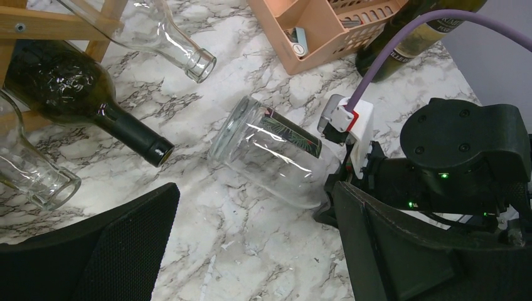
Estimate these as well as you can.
If the robot moves its gripper to the right, does the gripper move toward the wine rack seen at (28, 24)?
No.
Given the location of the organiser seen at (335, 41), what camera-frame translation (left/right, up/down, forward/back) would bring the bottle seen at (59, 83) to it? [mm] Use signs: + is left and down and forward.
-286, -106, +166
Which is true of the wine rack seen at (28, 24) compared with the organiser seen at (335, 41): it is farther from the camera, or it is closer to the camera?
closer
With the bottle as the fixed target, is the wine rack seen at (28, 24) moved down or up in the image?
down
